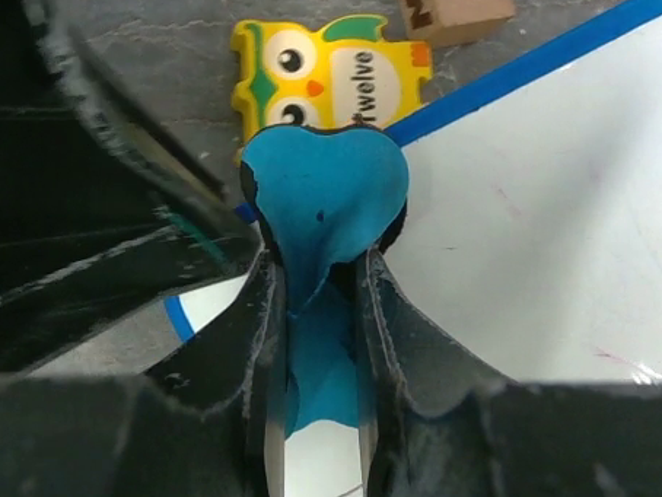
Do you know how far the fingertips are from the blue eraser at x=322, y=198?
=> ~0.9 inches
